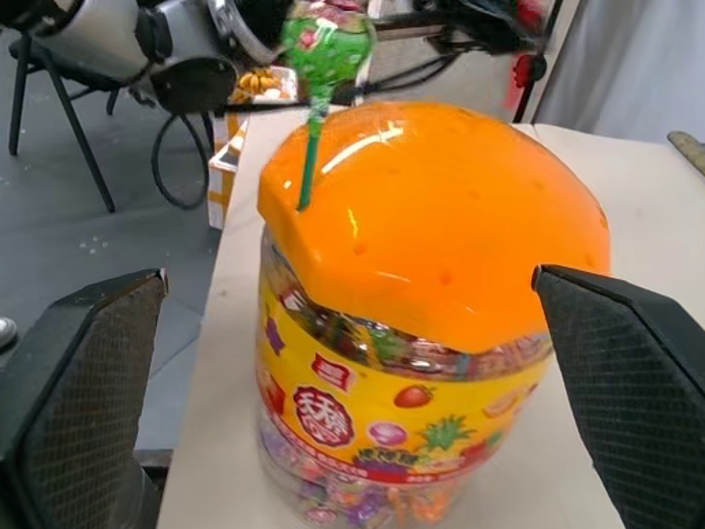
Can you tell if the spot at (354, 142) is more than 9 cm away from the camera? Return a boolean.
true
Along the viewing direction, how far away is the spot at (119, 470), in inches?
about 3.0 in
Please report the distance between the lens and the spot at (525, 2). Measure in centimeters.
about 29.4 cm
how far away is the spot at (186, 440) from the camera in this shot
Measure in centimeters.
about 33.6 cm
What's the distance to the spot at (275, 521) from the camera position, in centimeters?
about 30.7 cm
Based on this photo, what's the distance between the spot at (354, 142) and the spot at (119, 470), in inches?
about 6.4 in
